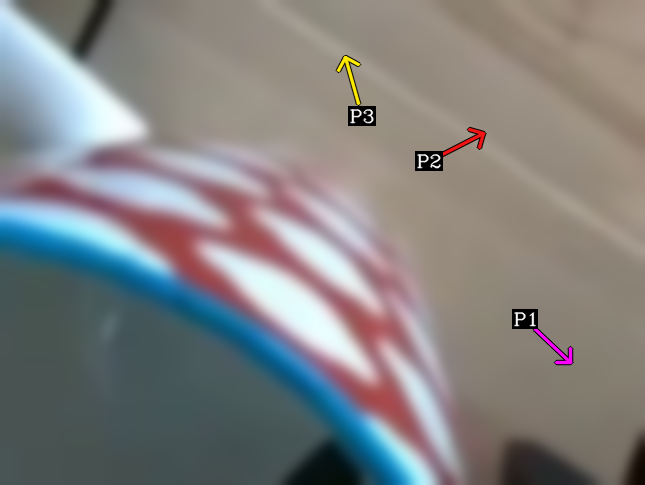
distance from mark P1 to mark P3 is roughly 0.089 meters
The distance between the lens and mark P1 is 0.219 meters.
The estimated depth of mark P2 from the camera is 0.209 meters.
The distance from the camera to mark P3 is 0.208 meters.
